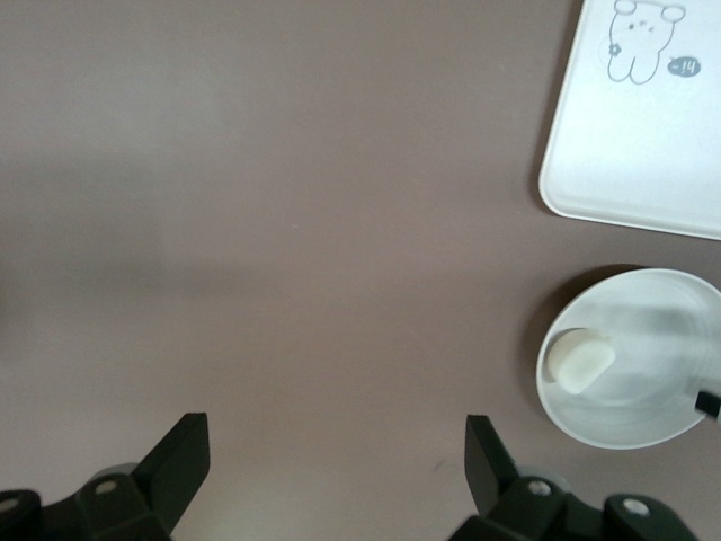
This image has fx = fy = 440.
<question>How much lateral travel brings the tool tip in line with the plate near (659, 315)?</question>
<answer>The TCP must translate sideways to align with the plate near (659, 315), by 30.8 centimeters right.</answer>
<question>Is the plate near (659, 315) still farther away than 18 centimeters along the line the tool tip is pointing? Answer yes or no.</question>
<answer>Yes</answer>
